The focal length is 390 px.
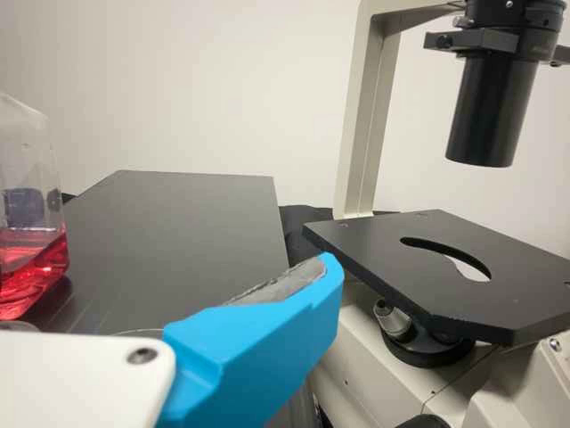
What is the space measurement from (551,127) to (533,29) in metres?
0.927

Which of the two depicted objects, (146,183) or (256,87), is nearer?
(146,183)

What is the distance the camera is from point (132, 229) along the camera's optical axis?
38.7cm

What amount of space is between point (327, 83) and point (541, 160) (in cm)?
59.7

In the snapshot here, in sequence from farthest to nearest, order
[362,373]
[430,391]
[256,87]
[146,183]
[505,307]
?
[256,87], [146,183], [362,373], [430,391], [505,307]

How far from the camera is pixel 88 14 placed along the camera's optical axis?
0.918m

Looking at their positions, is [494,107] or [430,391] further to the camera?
[430,391]

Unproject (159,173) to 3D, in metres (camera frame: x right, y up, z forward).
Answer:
(-0.200, 0.063, 0.619)

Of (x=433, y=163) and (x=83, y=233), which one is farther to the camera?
(x=433, y=163)

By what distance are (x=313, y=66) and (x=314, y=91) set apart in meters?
0.058

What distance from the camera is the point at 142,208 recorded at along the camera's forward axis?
1.477 feet

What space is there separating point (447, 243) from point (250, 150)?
2.433ft

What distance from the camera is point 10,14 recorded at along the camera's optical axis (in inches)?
36.09

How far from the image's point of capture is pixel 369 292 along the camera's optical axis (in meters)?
0.395

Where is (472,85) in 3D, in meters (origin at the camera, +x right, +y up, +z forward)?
(0.128, 0.088, 0.270)

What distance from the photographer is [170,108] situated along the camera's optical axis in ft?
3.237

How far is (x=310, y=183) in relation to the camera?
3.444ft

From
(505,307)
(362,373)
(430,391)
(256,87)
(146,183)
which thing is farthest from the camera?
(256,87)

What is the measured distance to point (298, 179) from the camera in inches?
41.17

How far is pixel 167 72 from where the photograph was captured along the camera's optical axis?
0.958m

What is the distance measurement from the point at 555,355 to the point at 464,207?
0.904m

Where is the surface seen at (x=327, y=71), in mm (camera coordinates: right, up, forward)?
(102, 346, 953)

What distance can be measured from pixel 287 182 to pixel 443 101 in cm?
44.1
